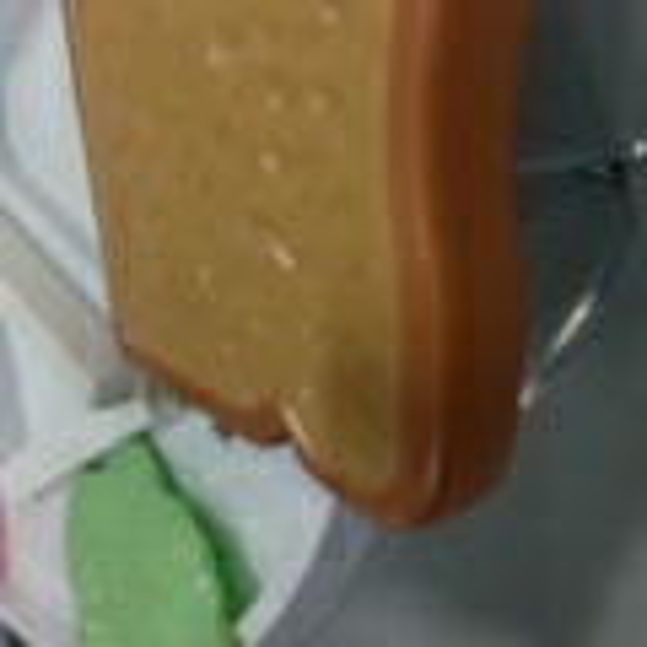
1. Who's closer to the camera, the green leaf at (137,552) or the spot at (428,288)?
The spot at (428,288).
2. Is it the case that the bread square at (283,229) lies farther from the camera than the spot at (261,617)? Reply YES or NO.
NO.
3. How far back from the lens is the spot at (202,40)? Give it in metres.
0.094 metres.
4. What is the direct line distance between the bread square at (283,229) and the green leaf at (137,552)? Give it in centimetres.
10.5 centimetres.
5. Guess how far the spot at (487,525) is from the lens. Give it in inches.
9.1 inches.
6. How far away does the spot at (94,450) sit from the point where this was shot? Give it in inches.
6.6 inches.
